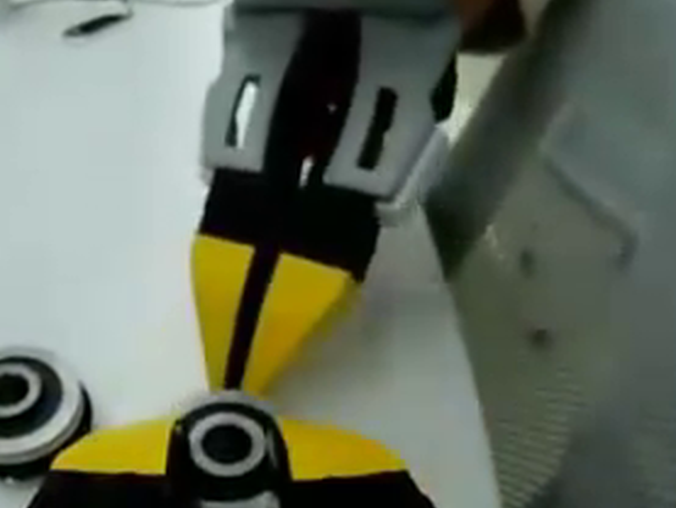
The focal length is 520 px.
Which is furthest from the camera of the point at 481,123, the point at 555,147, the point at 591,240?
the point at 481,123

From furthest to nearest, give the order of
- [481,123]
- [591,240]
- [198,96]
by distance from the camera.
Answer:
[198,96]
[481,123]
[591,240]

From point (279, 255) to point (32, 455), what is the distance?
8.9cm

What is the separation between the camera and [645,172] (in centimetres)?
18.9

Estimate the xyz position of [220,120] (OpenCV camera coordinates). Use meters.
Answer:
(-0.037, -0.042, 0.159)

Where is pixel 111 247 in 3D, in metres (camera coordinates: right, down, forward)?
(-0.099, -0.001, 0.212)

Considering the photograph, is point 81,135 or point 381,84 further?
point 81,135

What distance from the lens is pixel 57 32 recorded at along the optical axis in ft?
1.746

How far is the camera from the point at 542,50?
245 millimetres

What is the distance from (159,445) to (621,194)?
200mm

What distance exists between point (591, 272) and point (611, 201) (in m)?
0.031

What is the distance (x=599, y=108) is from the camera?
216 millimetres

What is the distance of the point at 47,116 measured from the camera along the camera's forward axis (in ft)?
1.054

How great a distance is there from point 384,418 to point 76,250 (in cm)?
14.6

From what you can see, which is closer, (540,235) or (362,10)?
(362,10)

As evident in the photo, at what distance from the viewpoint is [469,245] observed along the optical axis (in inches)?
11.15

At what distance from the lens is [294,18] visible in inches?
6.23

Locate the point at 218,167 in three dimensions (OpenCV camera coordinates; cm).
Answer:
(-3.7, -2.7, 15.5)

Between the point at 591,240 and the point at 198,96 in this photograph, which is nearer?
the point at 591,240

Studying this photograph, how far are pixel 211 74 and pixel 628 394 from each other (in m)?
0.399

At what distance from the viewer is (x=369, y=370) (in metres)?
0.180

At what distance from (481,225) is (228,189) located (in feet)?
0.552

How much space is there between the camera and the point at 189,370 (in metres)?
0.167
